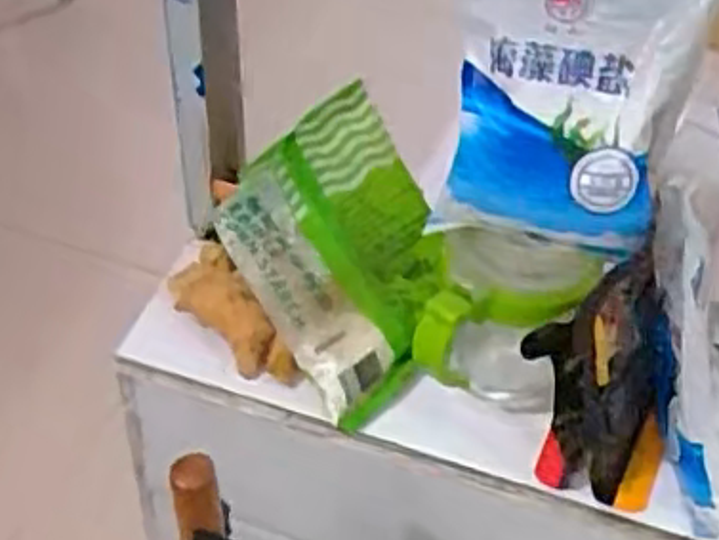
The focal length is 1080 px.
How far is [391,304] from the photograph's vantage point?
0.600 metres

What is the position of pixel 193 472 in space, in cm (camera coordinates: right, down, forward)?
(-7.6, 9.2, 49.0)

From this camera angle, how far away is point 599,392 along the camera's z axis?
0.533 m

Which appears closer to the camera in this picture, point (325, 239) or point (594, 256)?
point (594, 256)

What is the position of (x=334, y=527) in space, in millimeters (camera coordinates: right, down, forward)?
(-15, 155, 650)

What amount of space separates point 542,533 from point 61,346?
1903mm

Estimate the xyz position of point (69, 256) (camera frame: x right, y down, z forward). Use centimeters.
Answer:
(-59.3, -2.7, 218.9)

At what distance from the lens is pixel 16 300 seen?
230.0 centimetres

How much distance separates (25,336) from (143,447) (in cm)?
177.6

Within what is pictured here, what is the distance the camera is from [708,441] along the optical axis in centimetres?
53.2

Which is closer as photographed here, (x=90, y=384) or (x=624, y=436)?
(x=624, y=436)

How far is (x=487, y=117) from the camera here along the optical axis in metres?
0.513

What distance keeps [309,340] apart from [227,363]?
70mm

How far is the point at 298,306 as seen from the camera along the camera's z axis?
1.907ft

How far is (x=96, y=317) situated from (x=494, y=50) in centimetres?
184.9

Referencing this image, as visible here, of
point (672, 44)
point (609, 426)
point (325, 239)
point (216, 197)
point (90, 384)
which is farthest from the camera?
point (90, 384)

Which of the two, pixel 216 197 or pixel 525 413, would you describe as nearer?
pixel 525 413

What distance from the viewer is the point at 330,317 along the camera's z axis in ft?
1.919

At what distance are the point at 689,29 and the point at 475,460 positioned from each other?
242 mm

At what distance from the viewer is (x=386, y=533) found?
634mm

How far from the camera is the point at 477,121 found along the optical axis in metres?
0.513

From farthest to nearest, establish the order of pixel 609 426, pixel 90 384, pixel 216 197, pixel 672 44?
pixel 90 384, pixel 216 197, pixel 609 426, pixel 672 44

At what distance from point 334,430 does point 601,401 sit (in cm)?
14.4
